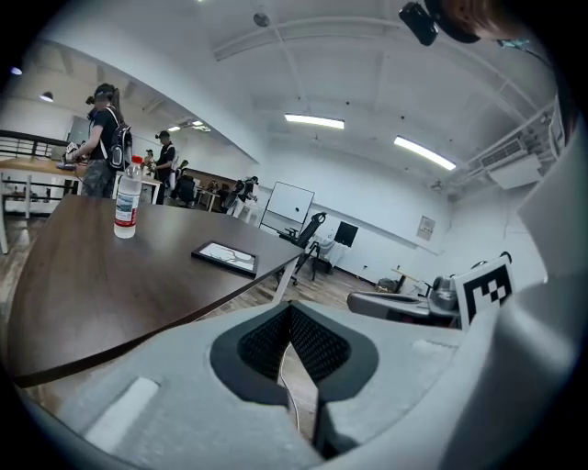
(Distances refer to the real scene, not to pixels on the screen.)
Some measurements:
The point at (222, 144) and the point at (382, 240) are 5.73 metres apart.
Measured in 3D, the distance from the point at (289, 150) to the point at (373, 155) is 2.34 metres.
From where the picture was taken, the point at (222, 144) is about 4.05 metres away.
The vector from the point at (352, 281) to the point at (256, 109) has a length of 4.89 metres.
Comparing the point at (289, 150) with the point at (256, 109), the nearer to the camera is the point at (256, 109).
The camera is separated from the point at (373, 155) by 2.95 metres.
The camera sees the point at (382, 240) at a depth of 3.09 metres.
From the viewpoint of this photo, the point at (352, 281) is 3.03 metres away.
